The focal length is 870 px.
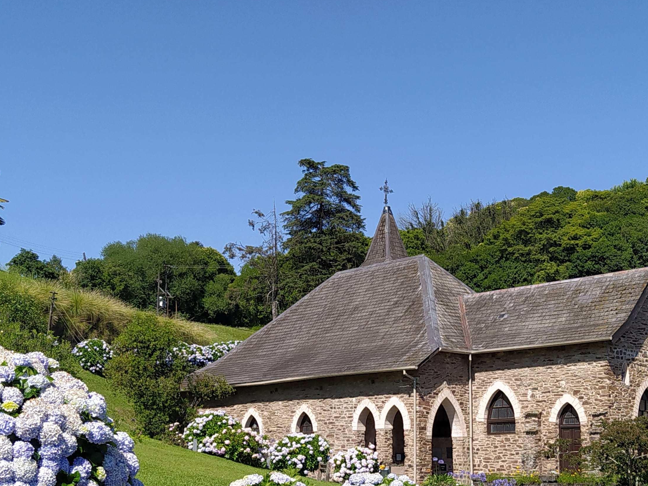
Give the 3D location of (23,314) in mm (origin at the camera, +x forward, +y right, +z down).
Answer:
(32801, -11184, 2720)

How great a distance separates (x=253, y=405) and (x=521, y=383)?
8867 millimetres

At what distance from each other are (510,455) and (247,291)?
41.1 meters

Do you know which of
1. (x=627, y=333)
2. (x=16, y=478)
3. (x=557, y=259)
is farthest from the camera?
(x=557, y=259)

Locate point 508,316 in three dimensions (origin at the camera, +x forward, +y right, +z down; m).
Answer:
(26.03, 5.60, 2.22)

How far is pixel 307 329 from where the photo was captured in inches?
1179

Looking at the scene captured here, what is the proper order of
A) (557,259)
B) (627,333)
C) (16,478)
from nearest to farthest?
(16,478) → (627,333) → (557,259)

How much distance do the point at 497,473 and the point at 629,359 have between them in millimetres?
4881

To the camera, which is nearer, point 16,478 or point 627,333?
point 16,478

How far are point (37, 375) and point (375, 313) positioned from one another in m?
22.4

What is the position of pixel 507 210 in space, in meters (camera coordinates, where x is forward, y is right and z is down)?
(72.24, 15.35, -2.67)

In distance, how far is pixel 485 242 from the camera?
63518 millimetres

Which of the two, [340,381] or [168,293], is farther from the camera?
[168,293]

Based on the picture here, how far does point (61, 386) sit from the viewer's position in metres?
6.02

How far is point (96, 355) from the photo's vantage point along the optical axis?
1411 inches

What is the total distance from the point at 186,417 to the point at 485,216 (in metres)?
48.9

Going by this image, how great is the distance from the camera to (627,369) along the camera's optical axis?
23.6 metres

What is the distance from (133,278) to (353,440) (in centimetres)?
4479

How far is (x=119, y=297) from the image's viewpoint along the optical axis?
6573cm

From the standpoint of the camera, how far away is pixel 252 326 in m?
62.6

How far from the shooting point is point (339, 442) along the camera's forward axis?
25603 mm

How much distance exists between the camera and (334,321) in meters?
29.3

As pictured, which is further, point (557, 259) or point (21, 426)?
point (557, 259)
